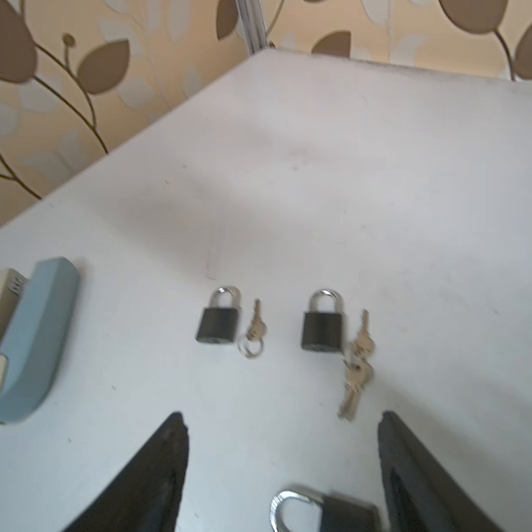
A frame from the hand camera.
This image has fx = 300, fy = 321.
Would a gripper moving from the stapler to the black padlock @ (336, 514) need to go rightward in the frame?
Yes.
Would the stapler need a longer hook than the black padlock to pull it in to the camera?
Yes.
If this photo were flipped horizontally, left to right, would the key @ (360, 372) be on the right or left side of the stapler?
Left.
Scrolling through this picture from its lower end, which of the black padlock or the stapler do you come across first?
The black padlock.
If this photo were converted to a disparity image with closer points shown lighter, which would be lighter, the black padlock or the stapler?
The black padlock.
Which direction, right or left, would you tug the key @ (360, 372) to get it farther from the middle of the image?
Right.
